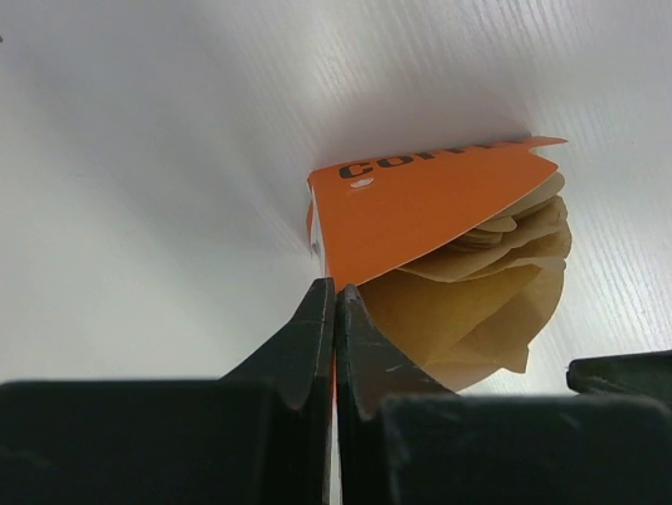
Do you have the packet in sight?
yes
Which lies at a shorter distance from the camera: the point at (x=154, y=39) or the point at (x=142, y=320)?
I'd say the point at (x=154, y=39).
